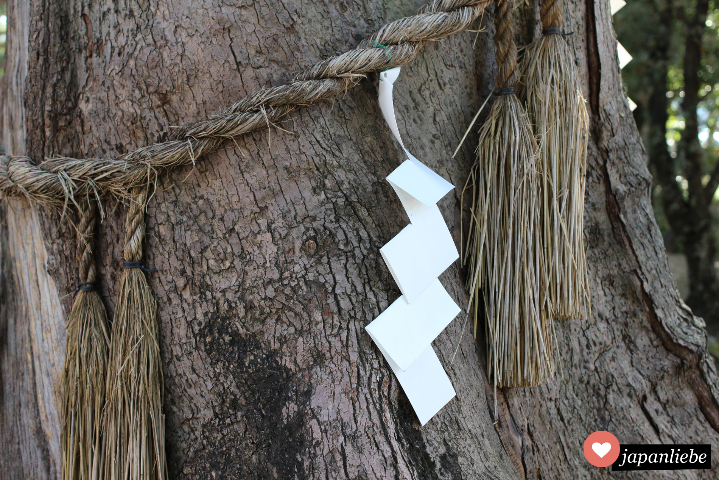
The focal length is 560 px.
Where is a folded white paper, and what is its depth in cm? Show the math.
Pixel: (415, 277)
Endpoints: (397, 67), (424, 424)
Apparent span = √((424 - 397)² + (424 - 67)²) = 358 px
Real span ≈ 34.6 cm
Depth = focal length · real span / apparent span = 560 · 34.6 / 358 = 54.1 cm
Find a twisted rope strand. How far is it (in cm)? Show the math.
Pixel: (86, 242)
Endpoints: (86, 201), (86, 281)
Apparent span = 281 - 201 = 80 px
Real span ≈ 8.1 cm
Depth = focal length · real span / apparent span = 560 · 8.1 / 80 = 56.7 cm
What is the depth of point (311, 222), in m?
0.529
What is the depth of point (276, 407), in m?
0.516
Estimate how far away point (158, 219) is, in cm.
54.9
